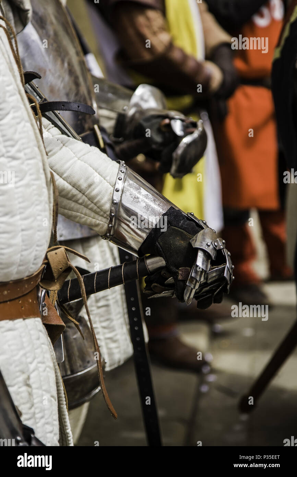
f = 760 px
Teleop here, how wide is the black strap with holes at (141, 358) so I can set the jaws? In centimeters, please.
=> About 2.8 cm.
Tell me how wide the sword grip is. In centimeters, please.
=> About 3.1 cm.
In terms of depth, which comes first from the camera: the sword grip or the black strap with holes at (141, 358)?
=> The sword grip.
